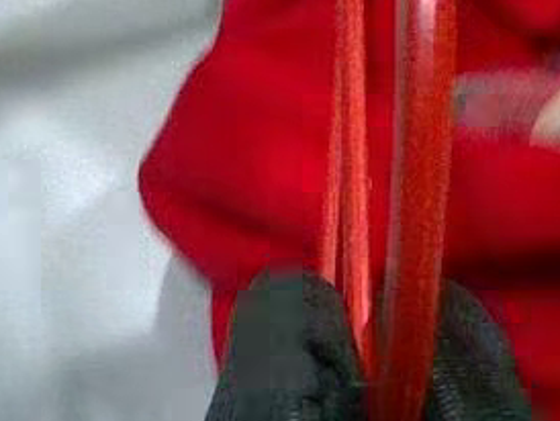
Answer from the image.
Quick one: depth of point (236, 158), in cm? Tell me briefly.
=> I'd estimate 19.9 centimeters.
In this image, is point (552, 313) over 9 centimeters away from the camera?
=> yep
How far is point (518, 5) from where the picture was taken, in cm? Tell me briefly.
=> 22.4 centimeters or so.
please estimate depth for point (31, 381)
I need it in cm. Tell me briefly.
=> 22.7 centimeters, roughly.
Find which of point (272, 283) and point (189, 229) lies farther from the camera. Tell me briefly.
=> Point (189, 229) is further.
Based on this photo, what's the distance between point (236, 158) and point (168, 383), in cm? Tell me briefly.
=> Roughly 6.6 centimeters.
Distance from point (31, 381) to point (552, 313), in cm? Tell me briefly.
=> About 13.9 centimeters.
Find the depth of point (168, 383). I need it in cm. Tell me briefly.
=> Looks like 22.3 centimeters.
